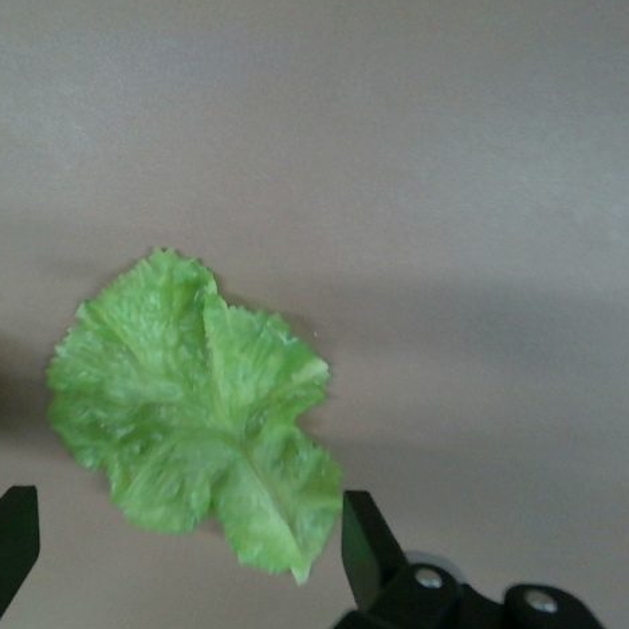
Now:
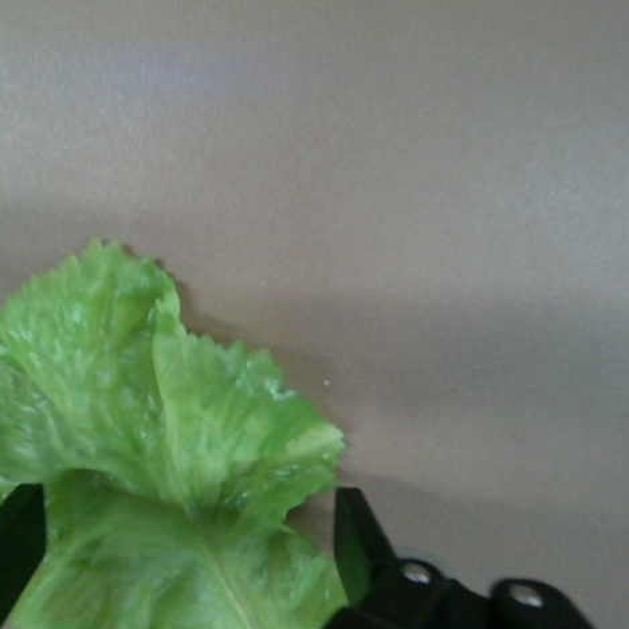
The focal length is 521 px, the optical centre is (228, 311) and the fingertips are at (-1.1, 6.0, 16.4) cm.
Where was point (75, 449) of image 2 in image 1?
[151, 389]
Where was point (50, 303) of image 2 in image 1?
[134, 292]
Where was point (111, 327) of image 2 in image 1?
[173, 306]
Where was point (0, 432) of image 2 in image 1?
[98, 382]
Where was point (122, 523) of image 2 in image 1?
[185, 435]
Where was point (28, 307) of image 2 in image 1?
[121, 296]
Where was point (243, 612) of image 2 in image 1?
[267, 493]
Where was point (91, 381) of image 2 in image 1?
[163, 342]
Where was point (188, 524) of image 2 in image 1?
[229, 433]
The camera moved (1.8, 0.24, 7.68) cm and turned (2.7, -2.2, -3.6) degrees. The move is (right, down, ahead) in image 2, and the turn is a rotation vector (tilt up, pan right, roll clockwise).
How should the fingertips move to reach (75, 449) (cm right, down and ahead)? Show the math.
In image 1: (151, 389)
Lens distortion: small
Without the rotation = (151, 389) rotated by (-2.7, 2.2, 3.6) degrees = (165, 409)
Shift in x = 165 − 75 = 90 px
Pixels from centre = 165 − 228 = -63 px
Depth = (focal length × move right − pixels from centre × move ahead) / shift = (521 × 1.8 − (-63) × 7.68) / 90 = (937.8 − (-483.84)) / 90 = 1421.64 / 90 = 15.8 cm
Right of the camera = (x − centre x) × depth / focal length = (75 − 228) × 15.8 / 521 = -4.6 cm
Down from the camera = (y − centre y) × depth / focal length = (449 − 311) × 15.8 / 521 = 4.2 cm
Offset = (right, down, depth) − fingertips = (-4.6, 4.2, 15.8) − (-1.1, 6.0, 16.4) = (-3.5, -1.8, -0.6) cm
Would closing now pinch that exact spot? no
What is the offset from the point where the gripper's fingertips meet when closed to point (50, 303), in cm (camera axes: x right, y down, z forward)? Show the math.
In image 1: (134, 292)
Lens distortion: small
Without the rotation = (134, 292) rotated by (-2.7, 2.2, 3.6) degrees = (155, 311)
Shift in x = 155 − 50 = 105 px
Pixels from centre = 155 − 228 = -73 px
Depth = (focal length × move right − pixels from centre × move ahead) / shift = (521 × 1.8 − (-73) × 7.68) / 105 = (937.8 − (-560.64)) / 105 = 1498.44 / 105 = 14.3 cm
Right of the camera = (x − centre x) × depth / focal length = (50 − 228) × 14.3 / 521 = -4.9 cm
Down from the camera = (y − centre y) × depth / focal length = (303 − 311) × 14.3 / 521 = -0.2 cm
Offset = (right, down, depth) − fingertips = (-4.9, -0.2, 14.3) − (-1.1, 6.0, 16.4) = (-3.8, -6.2, -2.1) cm
Would closing now pinch that exact spot? no
